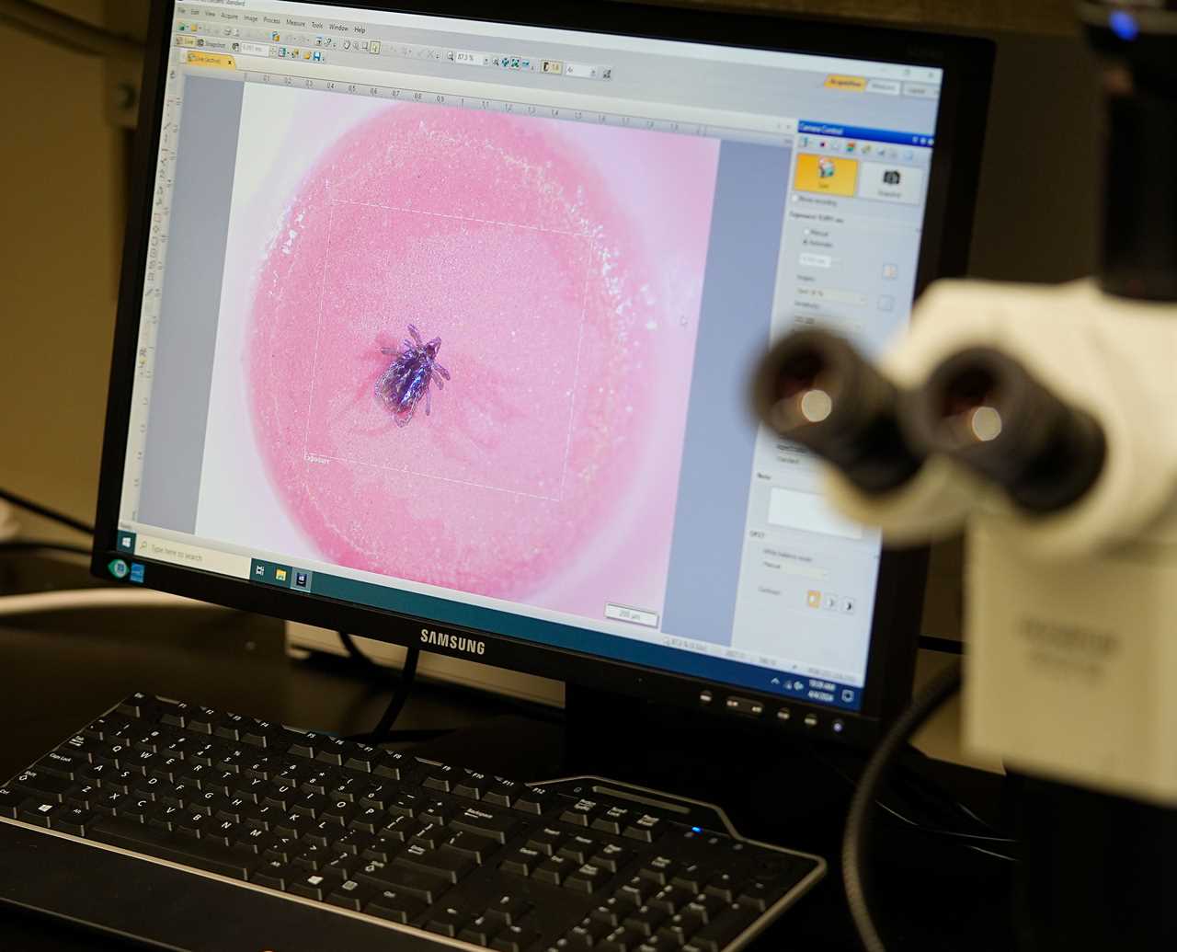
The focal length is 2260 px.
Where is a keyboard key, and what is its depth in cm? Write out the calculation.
Position in the image: (167, 846)
Edge pixels: (92, 826), (248, 870)
Size in pixels = sqrt((248 - 92)**2 + (870 - 826)**2) = 162 px
Actual size ~ 9.5 cm
Distance = focal length * actual size / size in pixels = 2260 * 9.5 / 162 = 132.5 cm
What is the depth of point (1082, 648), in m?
0.980
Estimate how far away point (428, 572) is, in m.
1.429
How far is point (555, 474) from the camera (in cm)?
139.3
